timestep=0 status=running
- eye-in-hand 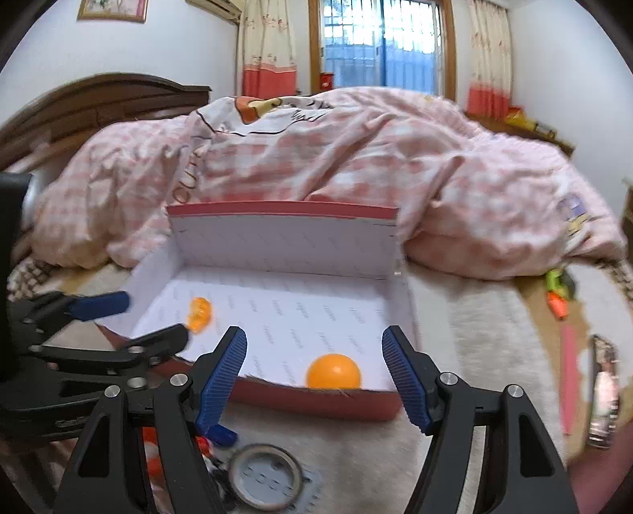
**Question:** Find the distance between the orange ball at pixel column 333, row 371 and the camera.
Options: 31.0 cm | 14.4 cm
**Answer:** 14.4 cm

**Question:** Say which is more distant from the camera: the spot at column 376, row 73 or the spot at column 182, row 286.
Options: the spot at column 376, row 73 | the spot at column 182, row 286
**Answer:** the spot at column 376, row 73

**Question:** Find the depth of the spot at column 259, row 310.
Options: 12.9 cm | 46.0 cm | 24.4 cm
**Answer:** 24.4 cm

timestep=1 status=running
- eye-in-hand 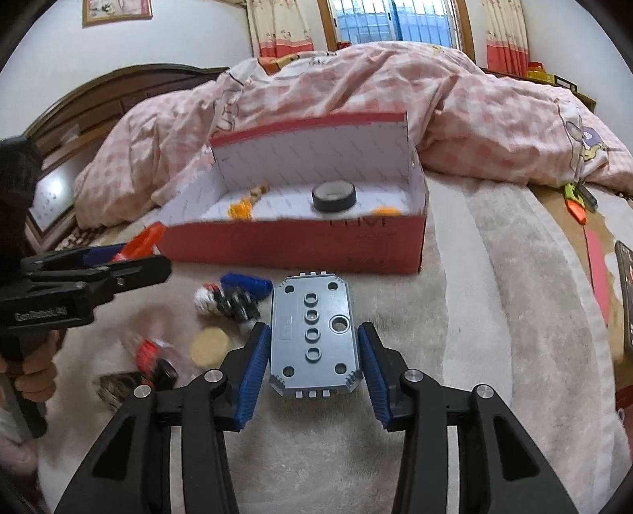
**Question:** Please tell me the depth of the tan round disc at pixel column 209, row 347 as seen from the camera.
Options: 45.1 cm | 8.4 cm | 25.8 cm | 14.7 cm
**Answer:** 14.7 cm

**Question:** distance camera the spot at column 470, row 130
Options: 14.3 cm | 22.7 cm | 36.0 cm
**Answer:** 22.7 cm

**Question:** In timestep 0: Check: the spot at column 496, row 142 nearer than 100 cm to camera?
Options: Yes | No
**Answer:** Yes

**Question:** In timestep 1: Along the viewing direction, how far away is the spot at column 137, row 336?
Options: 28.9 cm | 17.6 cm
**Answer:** 17.6 cm

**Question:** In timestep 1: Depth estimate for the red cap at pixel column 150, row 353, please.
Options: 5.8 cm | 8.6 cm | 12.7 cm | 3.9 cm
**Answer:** 12.7 cm

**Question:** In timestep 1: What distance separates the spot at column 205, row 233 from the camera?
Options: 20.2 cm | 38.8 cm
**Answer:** 20.2 cm

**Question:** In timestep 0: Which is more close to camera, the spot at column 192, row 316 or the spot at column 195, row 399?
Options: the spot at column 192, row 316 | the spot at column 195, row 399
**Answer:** the spot at column 195, row 399

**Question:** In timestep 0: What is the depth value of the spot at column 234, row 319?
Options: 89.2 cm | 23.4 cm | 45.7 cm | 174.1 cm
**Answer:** 23.4 cm

